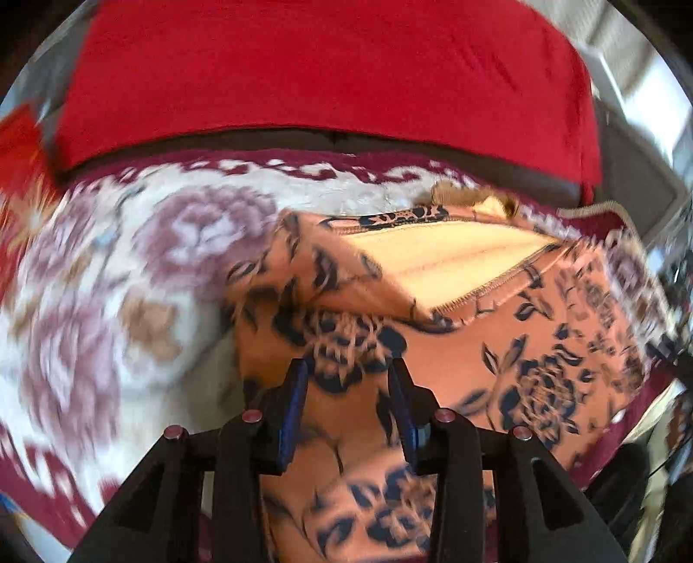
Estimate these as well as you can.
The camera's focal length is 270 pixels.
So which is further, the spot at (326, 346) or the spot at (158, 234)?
the spot at (158, 234)
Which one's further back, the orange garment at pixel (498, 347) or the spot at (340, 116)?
the spot at (340, 116)
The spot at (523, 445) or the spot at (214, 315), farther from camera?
the spot at (214, 315)
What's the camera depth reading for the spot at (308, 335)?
15.2cm
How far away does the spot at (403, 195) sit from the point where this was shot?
27.3cm
